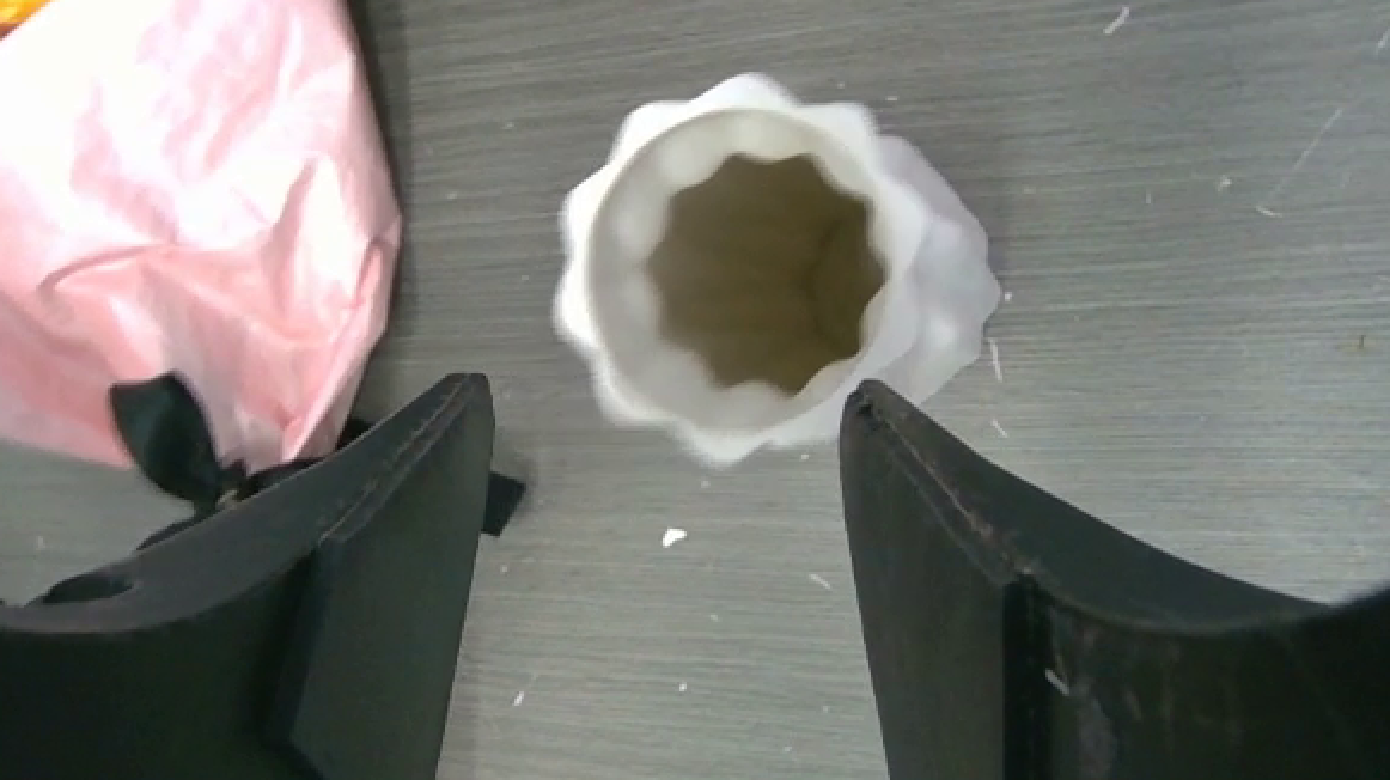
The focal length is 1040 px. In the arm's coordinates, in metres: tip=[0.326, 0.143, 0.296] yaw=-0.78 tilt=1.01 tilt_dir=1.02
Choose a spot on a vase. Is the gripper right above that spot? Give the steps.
Vase: pixel (757, 214)
Spot straight below the gripper: (757, 391)
Offset right in the image ≈ -0.004 m
Offset up in the image ≈ 0.037 m
Image right, in the arm's axes = (cos(yaw), sin(yaw)) = (cos(-0.78), sin(-0.78)) = (0.711, -0.703)
Image up, in the arm's axes = (-sin(yaw), cos(yaw)) = (0.703, 0.711)
Move = offset right * image right + offset up * image up = -0.004 * (0.711, -0.703) + 0.037 * (0.703, 0.711) = (0.023, 0.029) m
Target = tip + move = (0.326, 0.143) + (0.023, 0.029) = (0.349, 0.172) m
Length of the move = sqrt(0.023^2 + 0.029^2) = 0.037 m
Lined up (within 0.02 m)? 0.037 >= 0.02, so no
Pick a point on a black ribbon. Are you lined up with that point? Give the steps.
Black ribbon: pixel (159, 417)
Spot straight below the gripper: (757, 391)
Offset right in the image ≈ -0.253 m
Offset up in the image ≈ -0.014 m
Image right, in the arm's axes = (cos(yaw), sin(yaw)) = (cos(-0.78), sin(-0.78)) = (0.711, -0.703)
Image up, in the arm's axes = (-sin(yaw), cos(yaw)) = (0.703, 0.711)
Move = offset right * image right + offset up * image up = -0.253 * (0.711, -0.703) + (-0.014) * (0.703, 0.711) = (-0.190, 0.168) m
Target = tip + move = (0.326, 0.143) + (-0.190, 0.168) = (0.136, 0.311) m
Length of the move = sqrt((-0.190)^2 + 0.168^2) = 0.254 m
Lined up (within 0.02 m)? 0.254 >= 0.02, so no
